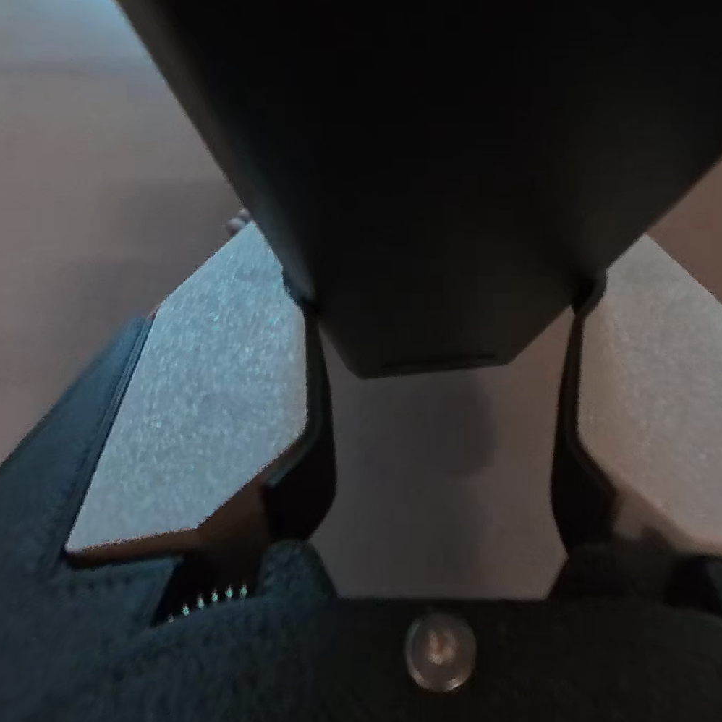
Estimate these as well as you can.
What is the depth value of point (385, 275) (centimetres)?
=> About 8.4 centimeters.
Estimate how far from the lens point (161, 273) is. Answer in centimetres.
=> About 21.3 centimeters.
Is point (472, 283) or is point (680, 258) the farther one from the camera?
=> point (680, 258)
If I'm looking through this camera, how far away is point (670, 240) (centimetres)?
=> 19.8 centimeters from the camera.
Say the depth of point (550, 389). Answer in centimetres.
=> 18.2 centimeters or so.
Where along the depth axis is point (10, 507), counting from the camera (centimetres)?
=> It's roughly 7.6 centimeters from the lens.
